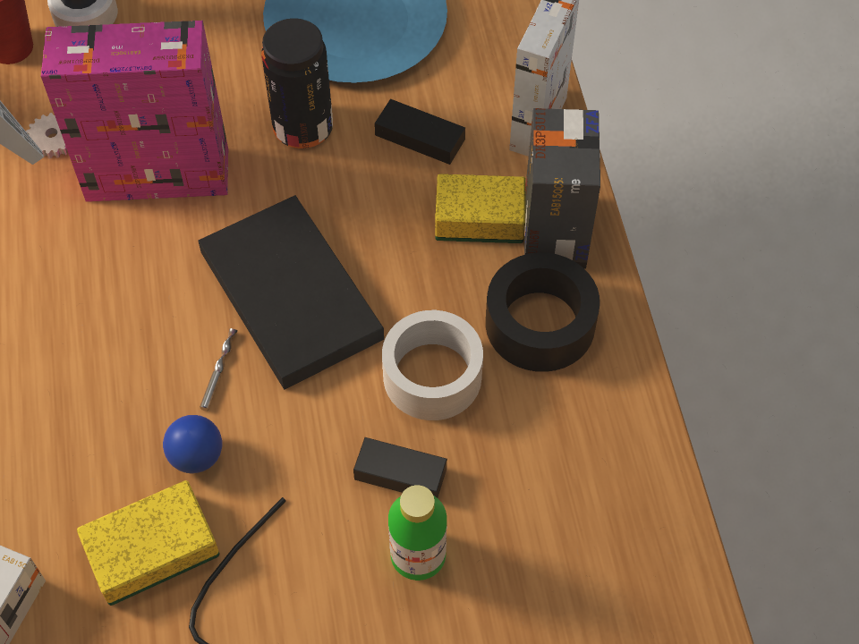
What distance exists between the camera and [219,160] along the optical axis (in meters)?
1.497

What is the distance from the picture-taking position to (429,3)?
1680 millimetres

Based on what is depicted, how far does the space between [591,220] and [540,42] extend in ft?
0.626

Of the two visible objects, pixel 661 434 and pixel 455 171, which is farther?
pixel 455 171

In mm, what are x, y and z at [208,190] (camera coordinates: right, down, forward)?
(-241, -144, 1541)

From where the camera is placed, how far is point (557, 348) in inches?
55.10

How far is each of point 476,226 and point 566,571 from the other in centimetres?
38.3

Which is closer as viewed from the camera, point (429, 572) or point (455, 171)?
point (429, 572)

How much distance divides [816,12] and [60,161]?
166.5cm

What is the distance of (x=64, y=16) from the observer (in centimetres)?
164.1

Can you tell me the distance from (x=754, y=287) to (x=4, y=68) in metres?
1.303

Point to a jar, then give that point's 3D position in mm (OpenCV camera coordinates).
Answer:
(297, 82), at (-139, -252, 1482)

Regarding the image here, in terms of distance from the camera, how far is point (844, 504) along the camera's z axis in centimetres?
218.3

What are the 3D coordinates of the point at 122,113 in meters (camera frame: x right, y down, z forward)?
(-0.310, -0.211, 1.422)

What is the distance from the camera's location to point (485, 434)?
1.402 meters

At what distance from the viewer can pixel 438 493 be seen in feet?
4.480

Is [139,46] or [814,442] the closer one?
[139,46]

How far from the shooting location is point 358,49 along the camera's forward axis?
165.4cm
